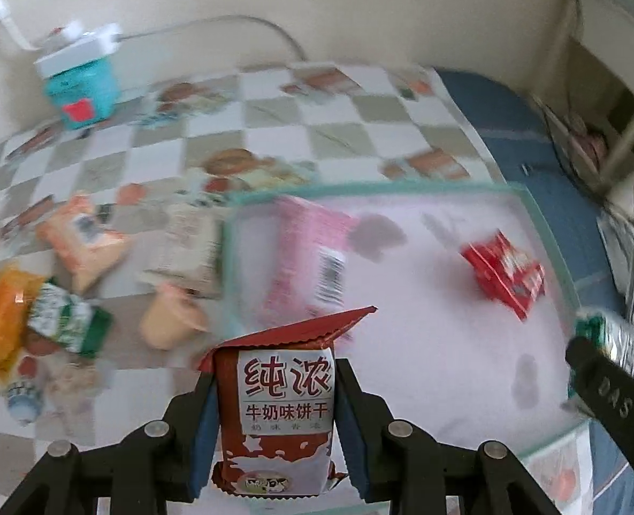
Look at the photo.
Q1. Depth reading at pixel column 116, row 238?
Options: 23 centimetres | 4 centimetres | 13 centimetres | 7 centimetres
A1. 23 centimetres

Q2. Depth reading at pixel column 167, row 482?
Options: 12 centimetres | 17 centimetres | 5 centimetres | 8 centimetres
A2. 5 centimetres

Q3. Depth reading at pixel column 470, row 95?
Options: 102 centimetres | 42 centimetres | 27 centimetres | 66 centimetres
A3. 42 centimetres

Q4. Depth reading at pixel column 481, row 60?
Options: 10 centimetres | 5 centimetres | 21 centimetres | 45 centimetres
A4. 45 centimetres

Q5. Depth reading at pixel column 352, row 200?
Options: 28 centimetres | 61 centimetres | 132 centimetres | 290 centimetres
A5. 28 centimetres

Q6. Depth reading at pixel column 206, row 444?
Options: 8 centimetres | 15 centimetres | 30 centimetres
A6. 8 centimetres

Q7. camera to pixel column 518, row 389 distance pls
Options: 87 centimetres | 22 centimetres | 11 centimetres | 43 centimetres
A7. 22 centimetres

